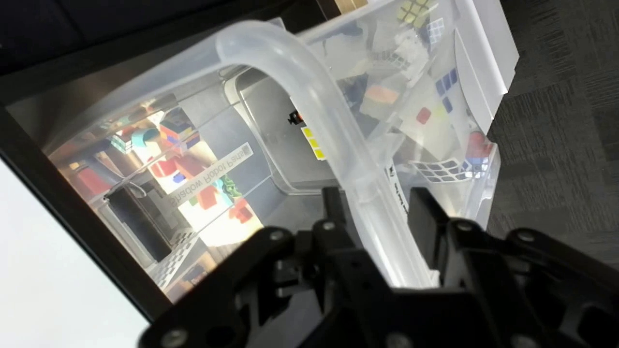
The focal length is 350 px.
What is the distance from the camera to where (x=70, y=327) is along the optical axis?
0.217 metres

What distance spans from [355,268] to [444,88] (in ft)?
1.074

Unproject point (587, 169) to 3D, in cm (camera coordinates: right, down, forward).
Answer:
(100.1, -1.7, 129.1)

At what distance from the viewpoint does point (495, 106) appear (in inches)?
32.37

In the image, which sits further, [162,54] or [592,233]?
[592,233]

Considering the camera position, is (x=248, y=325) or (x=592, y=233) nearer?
(x=248, y=325)

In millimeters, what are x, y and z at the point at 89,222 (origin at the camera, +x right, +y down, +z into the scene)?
(-141, 31, 226)

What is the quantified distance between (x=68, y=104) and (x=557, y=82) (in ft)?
4.586

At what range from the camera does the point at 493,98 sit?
0.822 m

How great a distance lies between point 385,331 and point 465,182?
322 millimetres

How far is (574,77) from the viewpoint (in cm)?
116.3

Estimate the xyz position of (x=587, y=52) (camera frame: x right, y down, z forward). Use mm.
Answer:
(864, -382, 1113)

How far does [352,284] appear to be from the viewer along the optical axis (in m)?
0.089

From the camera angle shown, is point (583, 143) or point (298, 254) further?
point (583, 143)

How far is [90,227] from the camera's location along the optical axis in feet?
0.743

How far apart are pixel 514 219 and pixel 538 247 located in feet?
5.426

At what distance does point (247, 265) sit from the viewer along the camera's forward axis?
0.102m

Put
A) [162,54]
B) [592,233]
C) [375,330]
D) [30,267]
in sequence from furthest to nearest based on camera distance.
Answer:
1. [592,233]
2. [162,54]
3. [30,267]
4. [375,330]

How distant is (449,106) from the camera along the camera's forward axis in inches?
14.82

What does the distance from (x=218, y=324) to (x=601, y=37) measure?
55.58 inches

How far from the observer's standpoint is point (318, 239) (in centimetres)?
11.8

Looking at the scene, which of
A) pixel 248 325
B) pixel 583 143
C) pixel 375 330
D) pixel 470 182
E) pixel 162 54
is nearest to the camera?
pixel 375 330
